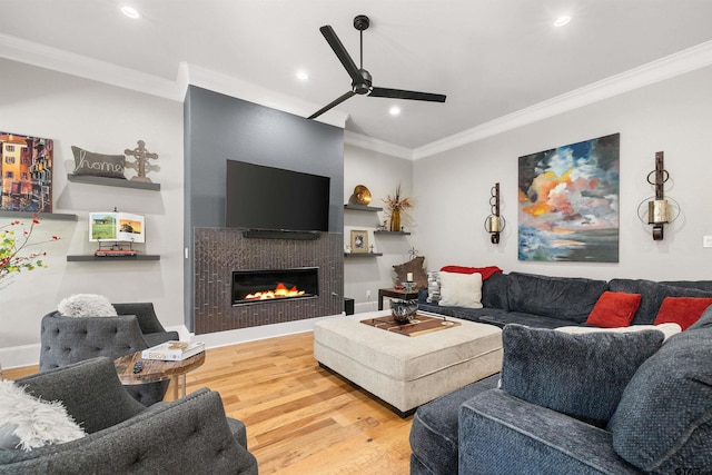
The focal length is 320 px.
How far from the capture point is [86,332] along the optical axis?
6.14 feet

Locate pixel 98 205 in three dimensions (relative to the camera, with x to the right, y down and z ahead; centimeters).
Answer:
(-272, -34, 334)

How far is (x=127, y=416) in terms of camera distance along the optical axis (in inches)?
44.8

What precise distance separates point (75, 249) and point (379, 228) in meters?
4.04

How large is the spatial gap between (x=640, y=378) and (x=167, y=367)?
6.21 ft

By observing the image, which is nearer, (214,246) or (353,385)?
(353,385)

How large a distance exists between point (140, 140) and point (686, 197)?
5.65 metres

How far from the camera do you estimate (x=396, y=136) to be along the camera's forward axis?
5.29 meters

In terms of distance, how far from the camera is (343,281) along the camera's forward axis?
15.2 ft

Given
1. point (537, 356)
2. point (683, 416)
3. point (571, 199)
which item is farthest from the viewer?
point (571, 199)

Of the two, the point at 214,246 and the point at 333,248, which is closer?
the point at 214,246

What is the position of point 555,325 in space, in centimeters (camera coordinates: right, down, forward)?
(194, 86, 308)

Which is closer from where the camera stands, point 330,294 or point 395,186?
point 330,294

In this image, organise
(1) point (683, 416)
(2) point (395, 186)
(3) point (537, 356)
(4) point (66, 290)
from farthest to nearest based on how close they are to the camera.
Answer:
(2) point (395, 186) → (4) point (66, 290) → (3) point (537, 356) → (1) point (683, 416)

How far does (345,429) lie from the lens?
6.55ft

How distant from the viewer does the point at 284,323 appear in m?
4.09

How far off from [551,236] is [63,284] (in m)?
5.45

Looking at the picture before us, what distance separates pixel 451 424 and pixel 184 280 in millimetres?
3490

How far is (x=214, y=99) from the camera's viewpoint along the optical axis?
3600 mm

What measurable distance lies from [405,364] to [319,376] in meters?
1.05

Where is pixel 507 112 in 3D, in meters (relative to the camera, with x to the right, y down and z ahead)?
(2.10, -1.72, 4.37)

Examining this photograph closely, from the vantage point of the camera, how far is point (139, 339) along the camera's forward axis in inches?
77.8

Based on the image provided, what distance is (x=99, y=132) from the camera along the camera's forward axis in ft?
11.1
